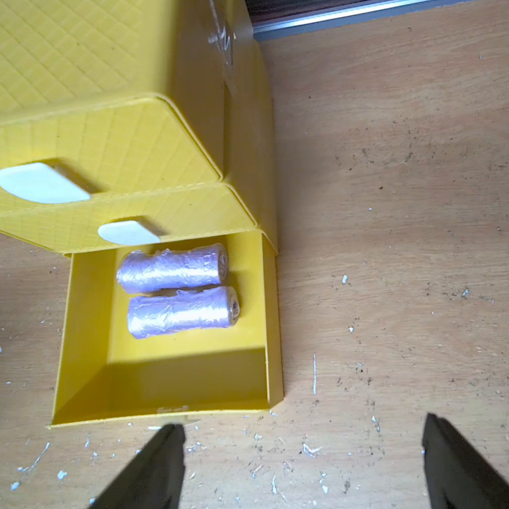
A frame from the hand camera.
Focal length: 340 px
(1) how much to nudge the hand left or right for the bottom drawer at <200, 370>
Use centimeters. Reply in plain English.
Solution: The lateral shift required before the jaws line up with the bottom drawer at <200, 370> is 9.5 cm left.
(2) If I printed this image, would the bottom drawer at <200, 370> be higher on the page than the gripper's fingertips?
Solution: Yes.
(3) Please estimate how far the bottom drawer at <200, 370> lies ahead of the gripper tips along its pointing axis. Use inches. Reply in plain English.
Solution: Looking down the gripper's axis, the fingertips are behind the bottom drawer at <200, 370> by 7.2 in.
